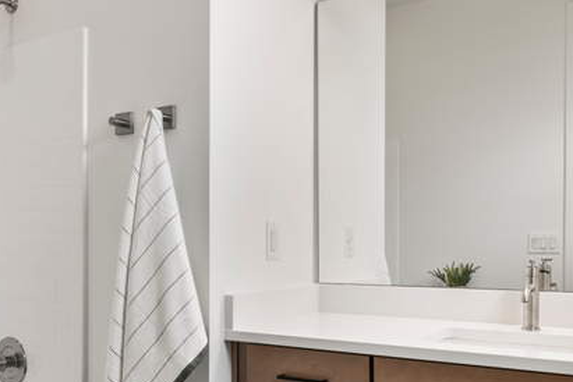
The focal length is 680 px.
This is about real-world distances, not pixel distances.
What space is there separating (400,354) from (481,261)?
643mm

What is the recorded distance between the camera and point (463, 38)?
226 cm

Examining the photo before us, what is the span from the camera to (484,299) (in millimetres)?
2151

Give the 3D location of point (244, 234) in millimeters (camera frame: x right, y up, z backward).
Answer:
(-132, -136, -2035)

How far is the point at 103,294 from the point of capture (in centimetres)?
206

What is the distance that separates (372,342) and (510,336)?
0.45 metres

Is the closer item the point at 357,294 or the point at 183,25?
the point at 183,25

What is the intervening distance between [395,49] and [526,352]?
116cm

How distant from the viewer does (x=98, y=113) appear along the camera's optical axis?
213 cm

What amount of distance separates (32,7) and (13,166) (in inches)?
21.9

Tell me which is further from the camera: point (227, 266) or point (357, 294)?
point (357, 294)

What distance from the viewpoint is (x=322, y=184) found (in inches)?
95.6

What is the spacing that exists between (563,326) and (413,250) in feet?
1.65

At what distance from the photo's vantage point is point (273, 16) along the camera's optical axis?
7.33ft

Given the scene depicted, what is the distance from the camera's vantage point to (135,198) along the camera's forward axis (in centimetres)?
188

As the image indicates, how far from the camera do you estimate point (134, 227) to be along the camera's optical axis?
1877 mm

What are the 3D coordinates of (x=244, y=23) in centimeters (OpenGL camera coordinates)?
(-13, 50, -208)

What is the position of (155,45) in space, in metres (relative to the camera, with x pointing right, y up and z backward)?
(-0.39, 0.43, -2.01)

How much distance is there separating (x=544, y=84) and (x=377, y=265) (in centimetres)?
76

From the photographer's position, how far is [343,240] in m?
2.38
